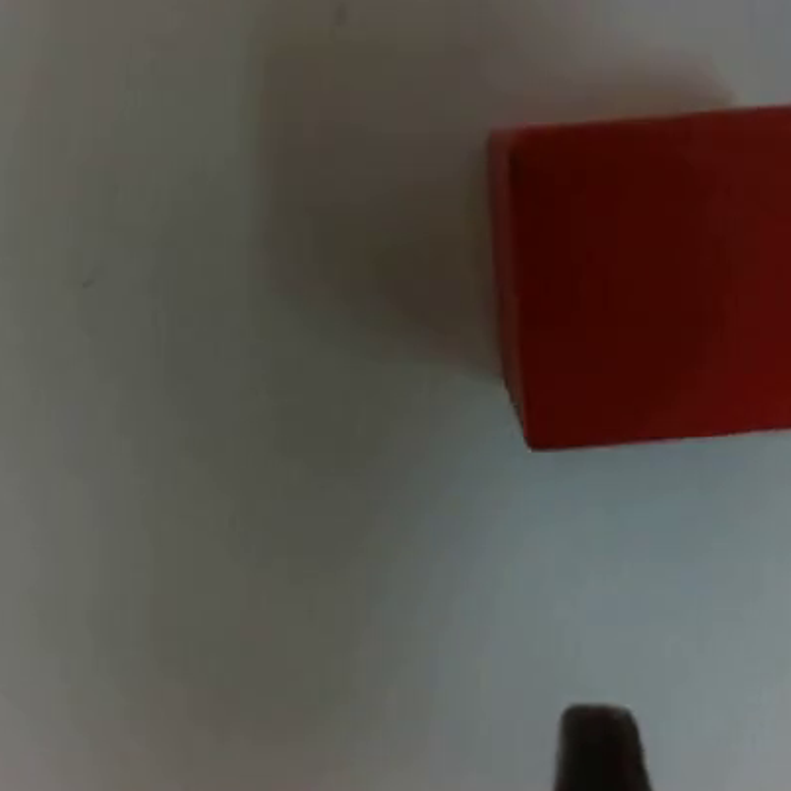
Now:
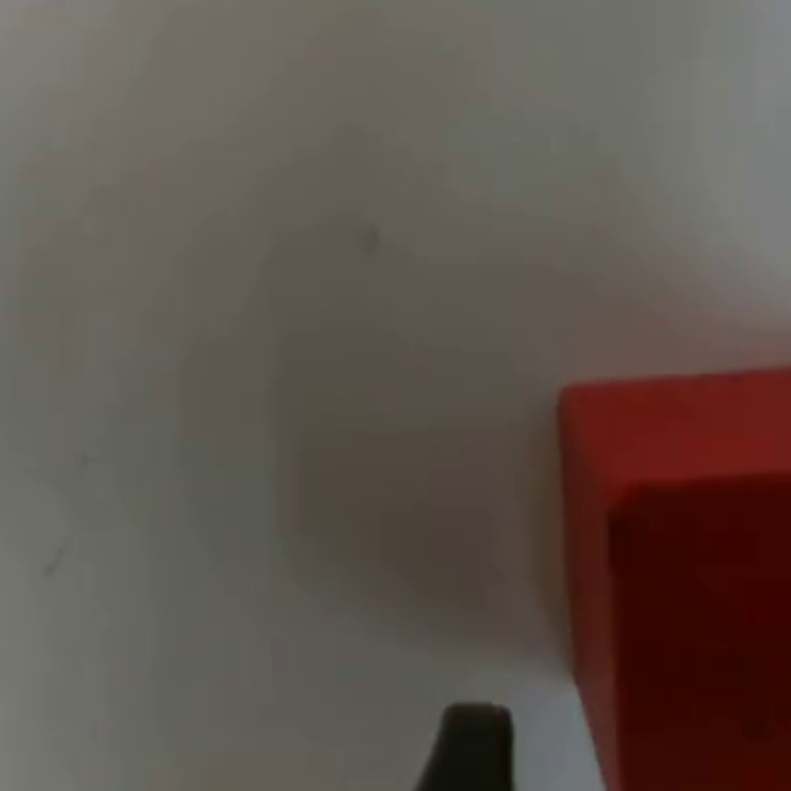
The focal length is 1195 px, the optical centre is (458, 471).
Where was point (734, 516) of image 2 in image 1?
[599, 158]
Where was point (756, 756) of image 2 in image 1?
[617, 346]
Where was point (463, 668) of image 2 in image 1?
[412, 371]
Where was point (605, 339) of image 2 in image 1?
[521, 96]
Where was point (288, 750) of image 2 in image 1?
[273, 440]
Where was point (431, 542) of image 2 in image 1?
[386, 265]
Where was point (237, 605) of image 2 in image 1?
[232, 316]
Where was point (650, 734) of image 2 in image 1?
[540, 330]
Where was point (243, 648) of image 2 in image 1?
[236, 353]
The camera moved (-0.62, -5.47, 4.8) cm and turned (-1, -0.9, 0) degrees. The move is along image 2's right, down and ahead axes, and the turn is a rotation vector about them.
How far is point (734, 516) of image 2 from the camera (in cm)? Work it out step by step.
Same point in image 1: (599, 158)
Lens distortion: small
Corrected for the turn = (599, 158) rotated by (1, 0.9, 0) degrees = (619, 135)
Parallax in y = 135 - 516 = -381 px
Pixels from centre = 135 - 471 = -336 px
Depth = (focal length · move down - pixels from centre · move ahead) / parallax = (1195 · (-5.47) - (-336) · 4.8) / (-381) = (-6536.65 - (-1612.8)) / (-381) = -4923.85 / (-381) = 12.9 cm
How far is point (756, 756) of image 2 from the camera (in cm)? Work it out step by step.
Same point in image 1: (617, 346)
Lens distortion: small
Corrected for the turn = (617, 346) rotated by (1, 0.9, 0) degrees = (636, 325)
Parallax in y = 325 - 756 = -431 px
Pixels from centre = 325 - 471 = -146 px
Depth = (focal length · move down - pixels from centre · move ahead) / parallax = (1195 · (-5.47) - (-146) · 4.8) / (-431) = (-6536.65 - (-700.8)) / (-431) = -5835.85 / (-431) = 13.5 cm
